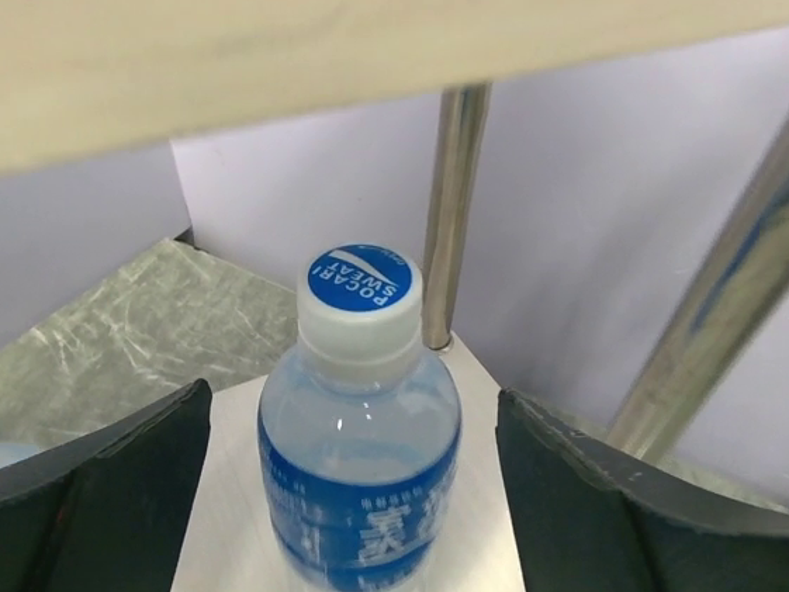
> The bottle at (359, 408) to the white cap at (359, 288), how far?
Approximately 0.032 m.
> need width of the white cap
Approximately 0.028 m.
